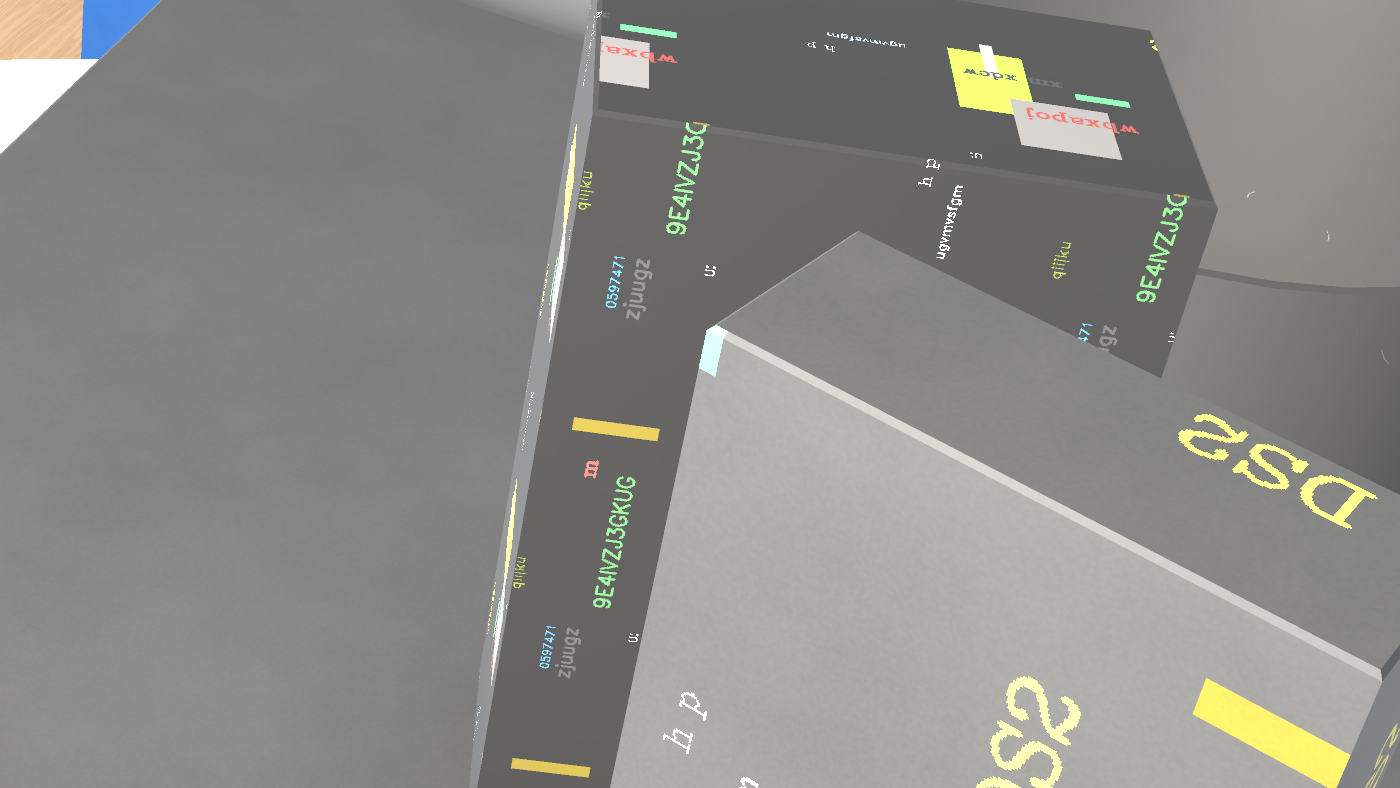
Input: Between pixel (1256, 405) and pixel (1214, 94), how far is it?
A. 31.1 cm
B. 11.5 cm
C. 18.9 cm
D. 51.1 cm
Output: C.
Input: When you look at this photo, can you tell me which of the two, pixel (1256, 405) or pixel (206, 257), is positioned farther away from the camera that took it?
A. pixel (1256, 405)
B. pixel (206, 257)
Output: B.
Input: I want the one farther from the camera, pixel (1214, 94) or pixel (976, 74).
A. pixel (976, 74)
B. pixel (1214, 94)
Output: B.
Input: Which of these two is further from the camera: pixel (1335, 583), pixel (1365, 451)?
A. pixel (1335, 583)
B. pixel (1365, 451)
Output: B.
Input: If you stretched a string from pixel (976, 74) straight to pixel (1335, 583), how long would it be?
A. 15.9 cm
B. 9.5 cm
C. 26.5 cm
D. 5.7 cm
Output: A.
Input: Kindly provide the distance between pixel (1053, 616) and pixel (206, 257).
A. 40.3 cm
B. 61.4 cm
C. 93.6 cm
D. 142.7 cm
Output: A.
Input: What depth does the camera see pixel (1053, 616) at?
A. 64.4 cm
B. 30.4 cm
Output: B.
